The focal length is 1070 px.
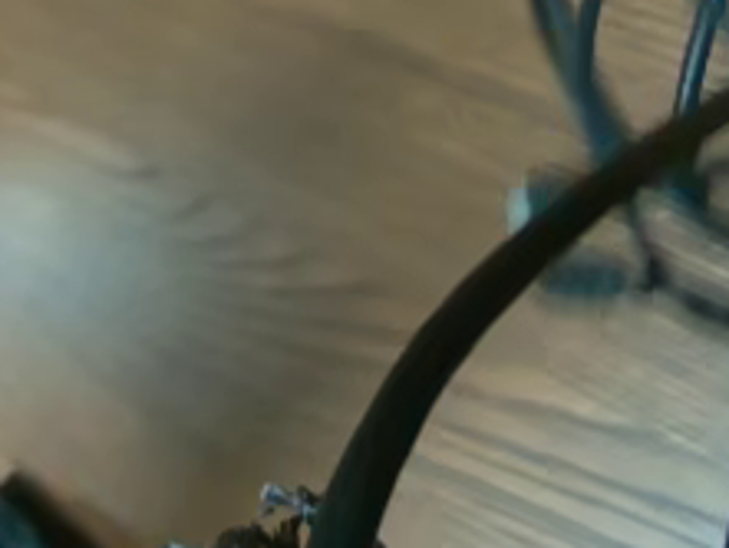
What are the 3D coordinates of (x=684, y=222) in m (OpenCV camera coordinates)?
(0.101, -0.017, 0.343)

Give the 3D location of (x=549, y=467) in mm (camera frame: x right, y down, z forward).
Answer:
(65, 67, 386)

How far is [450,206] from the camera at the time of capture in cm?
39.7

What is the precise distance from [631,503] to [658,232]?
9.3 cm

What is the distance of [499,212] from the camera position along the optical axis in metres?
0.385

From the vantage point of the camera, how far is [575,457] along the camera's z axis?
380 mm

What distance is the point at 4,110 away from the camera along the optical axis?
1.848ft

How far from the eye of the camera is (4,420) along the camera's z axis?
59.7cm

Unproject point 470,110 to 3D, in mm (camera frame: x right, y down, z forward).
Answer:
(38, -60, 386)

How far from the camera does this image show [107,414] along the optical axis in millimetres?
539

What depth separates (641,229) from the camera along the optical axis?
1.155 feet

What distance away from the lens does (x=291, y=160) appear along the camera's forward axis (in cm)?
44.2

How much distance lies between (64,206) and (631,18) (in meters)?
0.313

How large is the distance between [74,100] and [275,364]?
6.95 inches

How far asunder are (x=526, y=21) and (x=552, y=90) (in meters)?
0.026

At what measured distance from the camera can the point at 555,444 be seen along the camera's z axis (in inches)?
15.12

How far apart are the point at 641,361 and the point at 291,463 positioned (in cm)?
17.0
